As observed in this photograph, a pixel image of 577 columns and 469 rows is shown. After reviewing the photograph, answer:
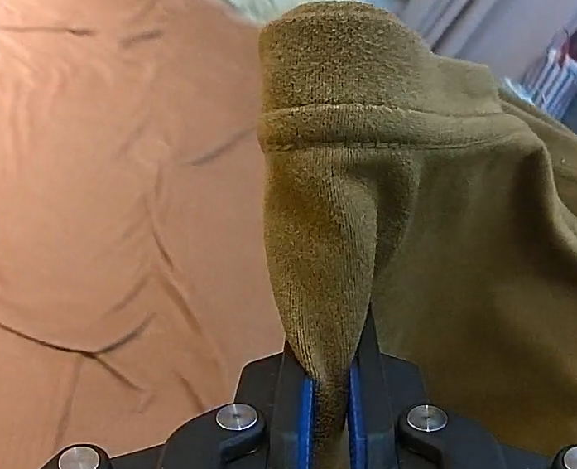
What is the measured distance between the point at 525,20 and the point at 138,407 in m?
1.974

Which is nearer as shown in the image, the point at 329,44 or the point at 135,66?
the point at 329,44

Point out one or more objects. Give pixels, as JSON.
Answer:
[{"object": "olive-green fleece garment", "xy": [497, 239]}]

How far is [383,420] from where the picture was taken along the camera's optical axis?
0.083m

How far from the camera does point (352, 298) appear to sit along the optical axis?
0.100 meters

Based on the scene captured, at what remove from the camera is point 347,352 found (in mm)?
100

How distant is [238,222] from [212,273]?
10.5 cm

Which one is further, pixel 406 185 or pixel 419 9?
pixel 419 9

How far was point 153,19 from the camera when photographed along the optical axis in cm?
84.0

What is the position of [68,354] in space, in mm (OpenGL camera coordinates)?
(-188, -105, -401)

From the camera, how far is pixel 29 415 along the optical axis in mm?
346

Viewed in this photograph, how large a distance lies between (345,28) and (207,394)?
407mm

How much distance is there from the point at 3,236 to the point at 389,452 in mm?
467

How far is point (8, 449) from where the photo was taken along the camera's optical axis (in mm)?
319

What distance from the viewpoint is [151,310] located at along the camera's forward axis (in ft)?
1.580

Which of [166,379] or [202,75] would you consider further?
[202,75]

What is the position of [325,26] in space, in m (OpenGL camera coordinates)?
(0.007, 0.043, -0.100)

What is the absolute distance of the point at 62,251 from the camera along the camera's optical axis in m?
0.464
